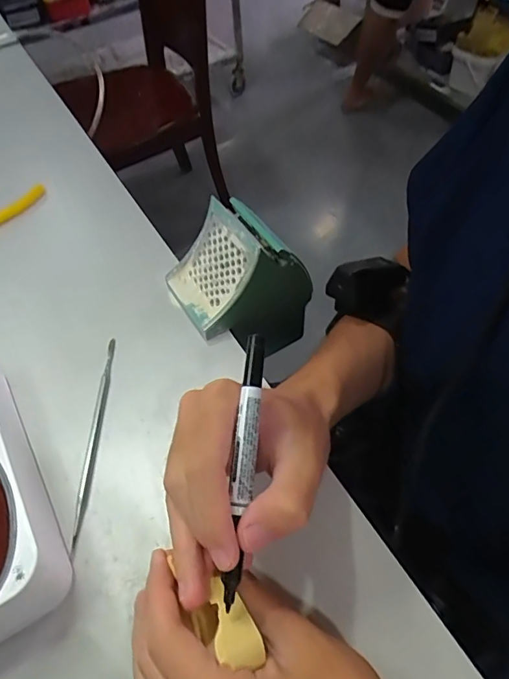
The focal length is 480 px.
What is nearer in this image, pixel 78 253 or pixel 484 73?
pixel 78 253

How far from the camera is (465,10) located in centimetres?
217.9

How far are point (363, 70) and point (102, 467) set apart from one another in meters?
2.457

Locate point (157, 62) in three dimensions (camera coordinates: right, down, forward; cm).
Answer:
(-42.2, -119.8, 208.3)

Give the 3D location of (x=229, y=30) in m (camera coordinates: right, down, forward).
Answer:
(-0.129, -1.600, 2.495)

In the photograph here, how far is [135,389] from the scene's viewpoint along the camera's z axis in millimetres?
378

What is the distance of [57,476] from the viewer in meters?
0.339

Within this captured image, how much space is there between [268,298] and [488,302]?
16.9 centimetres

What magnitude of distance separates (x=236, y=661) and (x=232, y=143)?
280.6 centimetres

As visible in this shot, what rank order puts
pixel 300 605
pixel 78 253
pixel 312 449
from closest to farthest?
1. pixel 312 449
2. pixel 300 605
3. pixel 78 253

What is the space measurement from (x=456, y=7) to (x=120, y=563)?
2684mm

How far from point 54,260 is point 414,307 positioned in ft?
1.590

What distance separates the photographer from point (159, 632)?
0.215 m

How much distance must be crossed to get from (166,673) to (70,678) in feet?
0.329

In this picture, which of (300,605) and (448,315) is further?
(448,315)

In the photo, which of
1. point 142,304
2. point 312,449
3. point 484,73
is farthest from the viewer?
point 484,73

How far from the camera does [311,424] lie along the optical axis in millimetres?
274

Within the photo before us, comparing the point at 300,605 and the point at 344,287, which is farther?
the point at 344,287

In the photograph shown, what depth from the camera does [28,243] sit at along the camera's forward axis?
590mm

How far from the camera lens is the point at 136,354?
1.327 ft

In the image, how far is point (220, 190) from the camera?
1561mm

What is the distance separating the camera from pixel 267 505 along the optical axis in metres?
0.223

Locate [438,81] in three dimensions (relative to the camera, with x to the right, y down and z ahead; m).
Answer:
(0.841, -1.178, 2.196)
